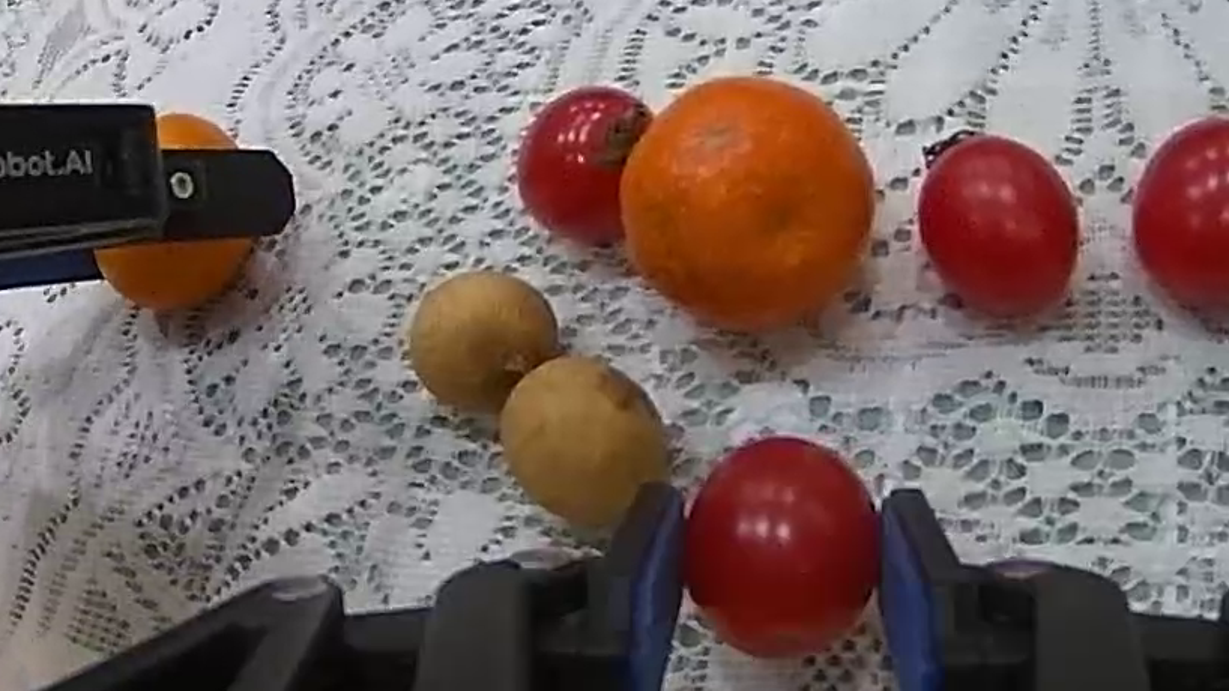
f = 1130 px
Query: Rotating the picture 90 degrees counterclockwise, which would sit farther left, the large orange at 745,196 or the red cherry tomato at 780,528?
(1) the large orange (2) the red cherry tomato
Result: (1)
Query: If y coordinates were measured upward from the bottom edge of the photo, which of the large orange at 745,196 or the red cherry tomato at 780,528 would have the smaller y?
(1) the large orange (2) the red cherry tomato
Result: (2)
